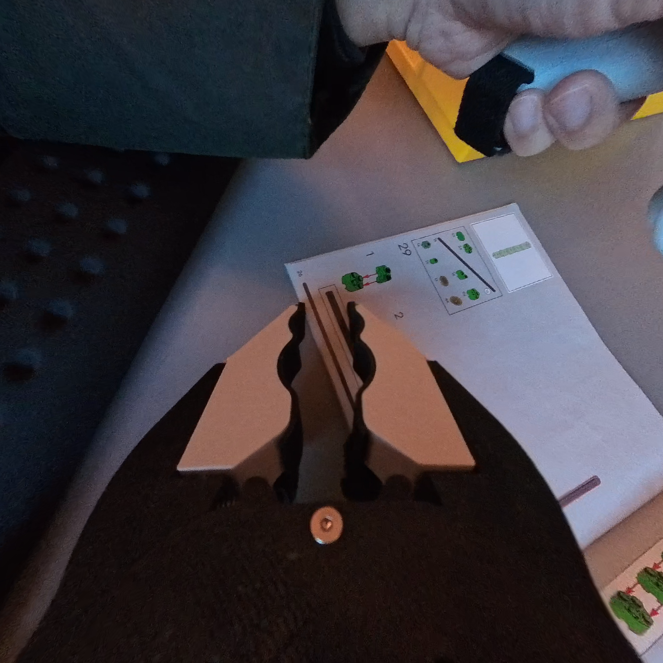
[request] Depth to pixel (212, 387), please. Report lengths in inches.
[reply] That's 3.4 inches.
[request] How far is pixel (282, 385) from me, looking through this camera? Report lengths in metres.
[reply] Close to 0.086 metres.
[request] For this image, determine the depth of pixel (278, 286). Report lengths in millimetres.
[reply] About 158 millimetres from the camera.
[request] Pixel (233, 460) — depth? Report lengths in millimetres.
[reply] 65 millimetres, roughly.
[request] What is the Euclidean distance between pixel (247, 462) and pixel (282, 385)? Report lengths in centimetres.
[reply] My estimate is 2.6 centimetres.
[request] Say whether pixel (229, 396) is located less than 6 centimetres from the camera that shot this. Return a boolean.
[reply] False
